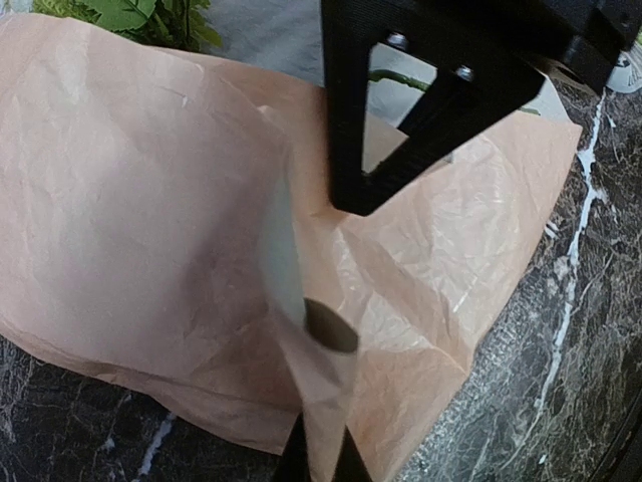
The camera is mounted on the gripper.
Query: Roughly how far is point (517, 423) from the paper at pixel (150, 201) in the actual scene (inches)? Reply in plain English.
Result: Measured in 3D, the distance from point (517, 423) to the paper at pixel (150, 201) is 7.4 inches.
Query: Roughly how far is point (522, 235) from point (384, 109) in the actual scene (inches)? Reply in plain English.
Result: Measured in 3D, the distance from point (522, 235) to point (384, 109) is 3.9 inches.
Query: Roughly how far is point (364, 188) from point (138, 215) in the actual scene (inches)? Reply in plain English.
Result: Measured in 3D, the distance from point (364, 188) to point (138, 215) is 3.1 inches.
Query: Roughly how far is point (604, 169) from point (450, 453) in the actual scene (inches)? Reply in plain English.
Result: Measured in 3D, the distance from point (604, 169) to point (450, 453) is 7.9 inches.
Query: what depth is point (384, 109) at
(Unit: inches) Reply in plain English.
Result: Point (384, 109) sits 7.1 inches from the camera.
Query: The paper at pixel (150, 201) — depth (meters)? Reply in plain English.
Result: The camera is separated from the paper at pixel (150, 201) by 0.106 meters.
